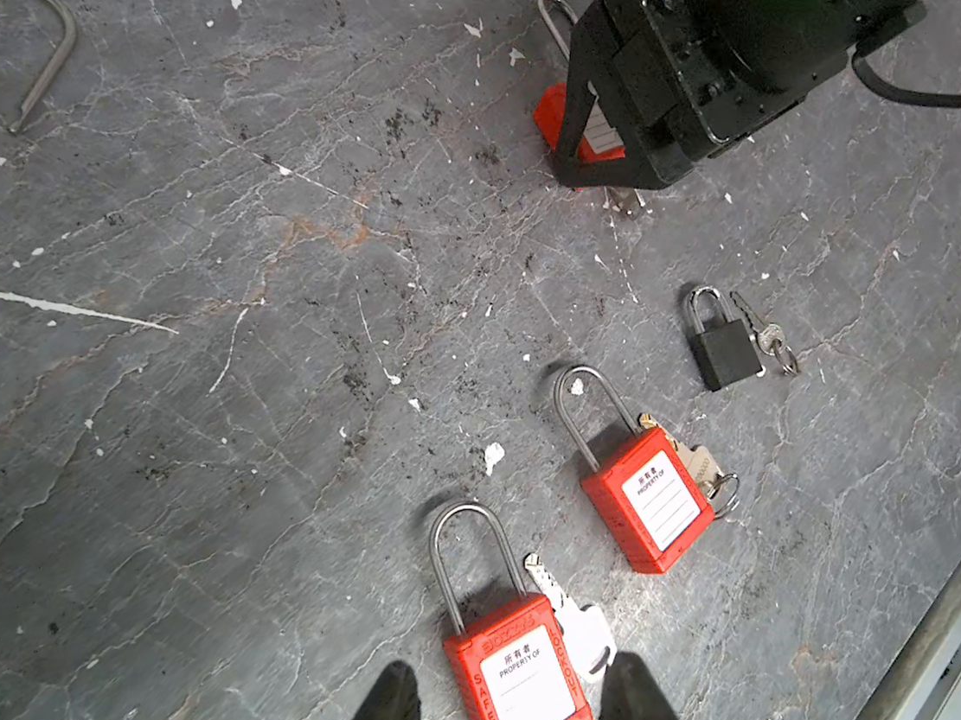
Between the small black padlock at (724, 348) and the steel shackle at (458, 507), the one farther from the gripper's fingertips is the small black padlock.
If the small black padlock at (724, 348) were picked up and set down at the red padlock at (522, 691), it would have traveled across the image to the left.
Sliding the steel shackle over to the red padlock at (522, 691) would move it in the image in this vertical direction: down.
